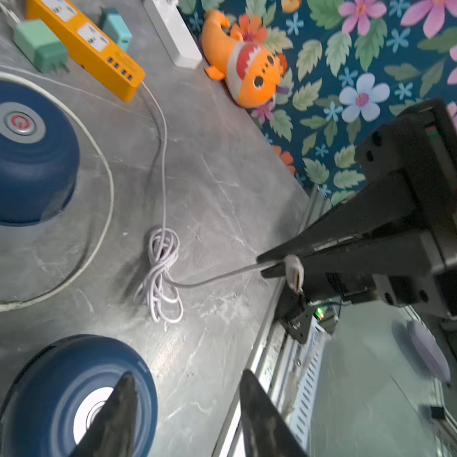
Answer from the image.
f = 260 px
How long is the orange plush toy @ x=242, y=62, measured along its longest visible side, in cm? Roughly 20.0 cm.
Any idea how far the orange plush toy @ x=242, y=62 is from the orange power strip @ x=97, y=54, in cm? Roughly 30.5 cm.
